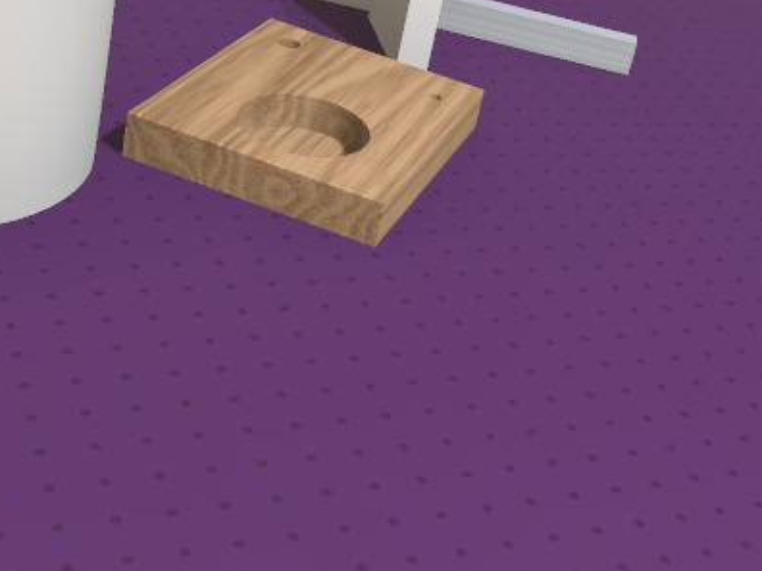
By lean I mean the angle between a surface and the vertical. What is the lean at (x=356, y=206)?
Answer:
1°
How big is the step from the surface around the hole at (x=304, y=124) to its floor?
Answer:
1.1 centimetres
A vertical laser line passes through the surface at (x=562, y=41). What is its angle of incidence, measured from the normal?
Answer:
90°
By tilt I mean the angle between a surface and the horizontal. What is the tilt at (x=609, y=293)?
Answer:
0°
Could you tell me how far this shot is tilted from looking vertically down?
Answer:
58°
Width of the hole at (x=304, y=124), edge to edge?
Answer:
3.8 centimetres
